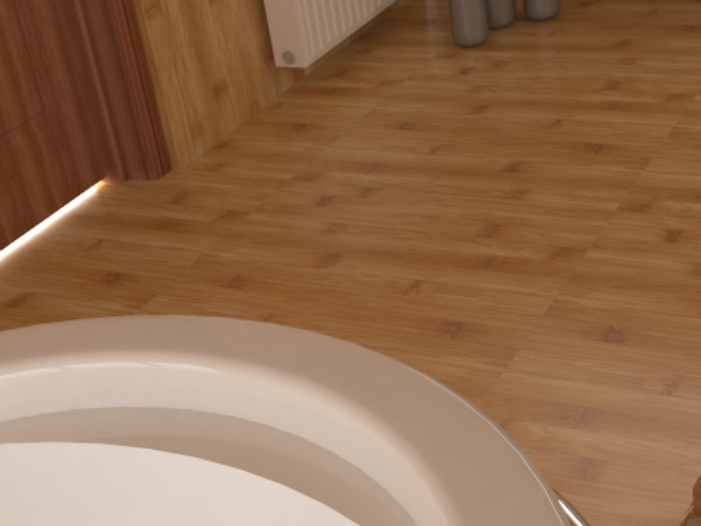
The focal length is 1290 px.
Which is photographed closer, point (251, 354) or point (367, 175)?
point (251, 354)

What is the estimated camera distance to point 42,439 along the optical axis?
1.20 meters

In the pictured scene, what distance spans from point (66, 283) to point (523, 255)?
102 centimetres

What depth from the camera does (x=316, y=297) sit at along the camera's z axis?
2656 millimetres

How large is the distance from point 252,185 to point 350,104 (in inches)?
20.4

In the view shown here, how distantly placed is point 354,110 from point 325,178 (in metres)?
0.43

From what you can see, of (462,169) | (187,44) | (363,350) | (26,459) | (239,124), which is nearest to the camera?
(363,350)

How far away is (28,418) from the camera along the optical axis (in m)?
1.23

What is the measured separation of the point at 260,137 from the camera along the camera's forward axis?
347cm

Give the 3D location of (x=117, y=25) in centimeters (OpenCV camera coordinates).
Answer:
(-56, -57, 312)

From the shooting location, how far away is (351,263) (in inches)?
109

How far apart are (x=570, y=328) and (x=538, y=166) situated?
28.6 inches

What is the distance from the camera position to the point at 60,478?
1.26 meters

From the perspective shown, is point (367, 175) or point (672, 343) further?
point (367, 175)

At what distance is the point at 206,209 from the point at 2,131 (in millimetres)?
506

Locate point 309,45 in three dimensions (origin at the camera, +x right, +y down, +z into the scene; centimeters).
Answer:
(-11, -61, 360)

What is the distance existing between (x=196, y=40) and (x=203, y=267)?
77 centimetres

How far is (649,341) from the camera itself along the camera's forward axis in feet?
7.66

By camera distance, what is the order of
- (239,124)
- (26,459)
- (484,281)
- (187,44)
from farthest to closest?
(239,124)
(187,44)
(484,281)
(26,459)

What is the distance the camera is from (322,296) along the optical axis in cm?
266

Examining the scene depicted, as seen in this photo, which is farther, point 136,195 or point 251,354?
point 136,195

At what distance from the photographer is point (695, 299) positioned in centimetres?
243

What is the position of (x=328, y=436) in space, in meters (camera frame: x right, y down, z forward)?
(-0.02, 0.15, 1.11)
